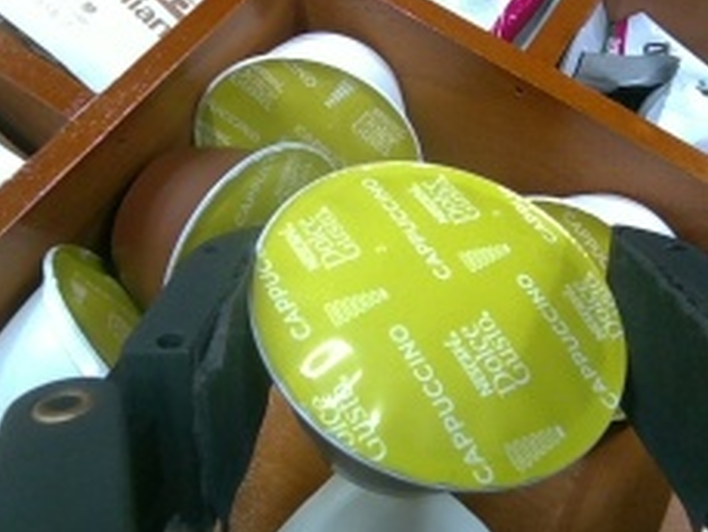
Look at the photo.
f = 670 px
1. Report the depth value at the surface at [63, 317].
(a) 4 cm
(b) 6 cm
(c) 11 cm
c
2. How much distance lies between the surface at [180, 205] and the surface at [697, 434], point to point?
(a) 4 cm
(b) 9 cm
b
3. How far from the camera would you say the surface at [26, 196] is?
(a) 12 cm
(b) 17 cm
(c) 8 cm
a
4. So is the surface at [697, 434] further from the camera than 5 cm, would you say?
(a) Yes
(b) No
a
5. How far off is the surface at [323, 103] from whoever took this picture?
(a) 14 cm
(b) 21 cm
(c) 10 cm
a
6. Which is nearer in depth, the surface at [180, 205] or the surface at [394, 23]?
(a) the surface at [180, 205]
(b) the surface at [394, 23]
a
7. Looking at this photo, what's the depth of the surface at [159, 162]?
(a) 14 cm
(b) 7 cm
a
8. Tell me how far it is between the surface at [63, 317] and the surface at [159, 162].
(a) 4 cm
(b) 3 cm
a
